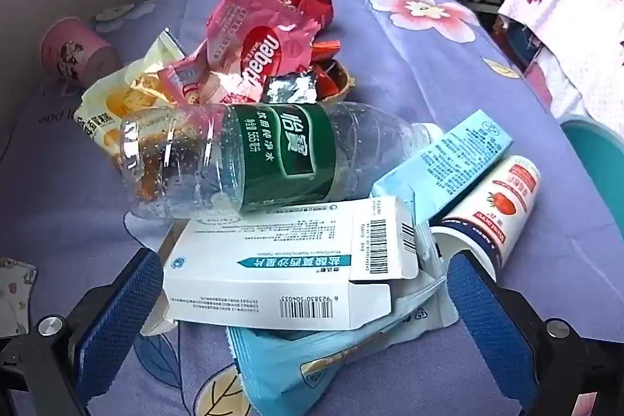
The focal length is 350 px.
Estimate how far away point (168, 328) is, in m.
0.165
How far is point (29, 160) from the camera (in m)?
0.267
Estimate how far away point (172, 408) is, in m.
0.153
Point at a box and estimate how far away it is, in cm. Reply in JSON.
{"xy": [317, 266], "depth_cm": 16.4}
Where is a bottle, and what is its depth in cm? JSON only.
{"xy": [196, 160], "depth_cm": 17.8}
